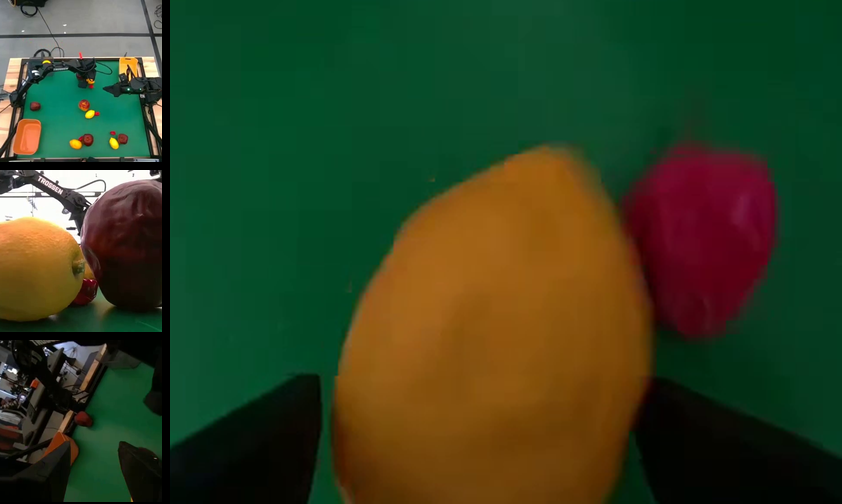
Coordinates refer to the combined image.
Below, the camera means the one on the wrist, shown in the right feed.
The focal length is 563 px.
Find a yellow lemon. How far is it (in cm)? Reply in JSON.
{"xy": [490, 369], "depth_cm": 8.7}
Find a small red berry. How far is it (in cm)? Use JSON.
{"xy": [704, 234], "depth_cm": 10.6}
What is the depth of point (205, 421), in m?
0.151
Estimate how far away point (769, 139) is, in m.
0.122
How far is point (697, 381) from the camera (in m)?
0.127
